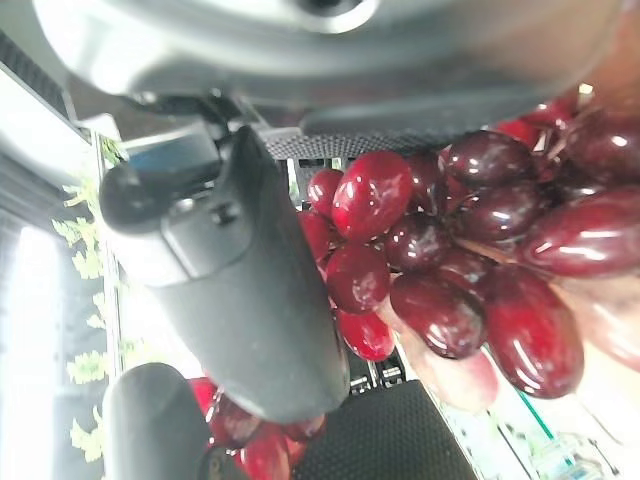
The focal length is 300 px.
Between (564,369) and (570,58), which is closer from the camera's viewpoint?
(570,58)

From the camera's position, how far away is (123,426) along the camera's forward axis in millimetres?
74

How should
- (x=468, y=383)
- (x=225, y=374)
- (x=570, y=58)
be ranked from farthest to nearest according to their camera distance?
1. (x=468, y=383)
2. (x=225, y=374)
3. (x=570, y=58)

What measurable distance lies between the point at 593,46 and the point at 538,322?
2.56 inches

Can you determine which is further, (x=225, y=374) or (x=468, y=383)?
(x=468, y=383)

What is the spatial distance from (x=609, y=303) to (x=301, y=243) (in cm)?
8.3

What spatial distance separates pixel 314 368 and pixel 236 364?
0.063ft

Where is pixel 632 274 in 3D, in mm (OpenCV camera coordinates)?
(82, 7, 76)

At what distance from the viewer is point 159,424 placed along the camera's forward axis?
0.246 feet

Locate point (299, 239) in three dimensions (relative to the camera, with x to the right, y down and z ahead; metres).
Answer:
(-0.004, -0.002, 0.068)

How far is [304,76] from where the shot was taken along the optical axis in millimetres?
44

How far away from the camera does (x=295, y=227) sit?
0.222 ft

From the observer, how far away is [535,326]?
0.081m

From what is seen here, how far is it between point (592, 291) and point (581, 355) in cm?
1.9

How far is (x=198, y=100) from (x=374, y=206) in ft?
0.167

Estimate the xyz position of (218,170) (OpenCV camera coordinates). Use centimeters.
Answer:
(-1.8, -1.4, 5.4)

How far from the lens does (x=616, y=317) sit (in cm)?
7.8

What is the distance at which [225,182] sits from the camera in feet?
0.171

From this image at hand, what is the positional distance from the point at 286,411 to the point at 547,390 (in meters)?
0.072

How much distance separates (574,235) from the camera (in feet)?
0.244

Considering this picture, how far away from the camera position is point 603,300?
79mm

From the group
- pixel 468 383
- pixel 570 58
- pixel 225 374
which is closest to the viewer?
pixel 570 58
